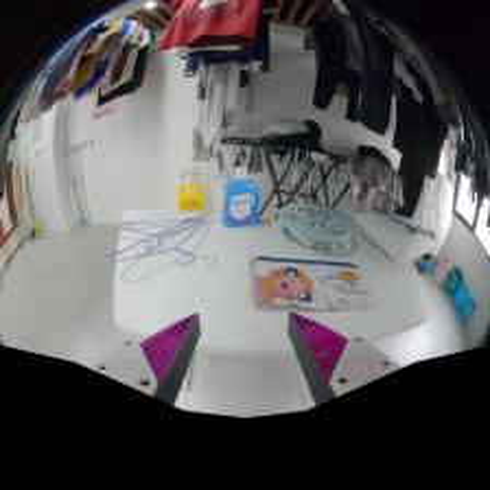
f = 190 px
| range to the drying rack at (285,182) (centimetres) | 174.5 |
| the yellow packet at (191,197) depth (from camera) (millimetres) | 1621 |
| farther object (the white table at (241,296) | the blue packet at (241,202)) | blue packet |
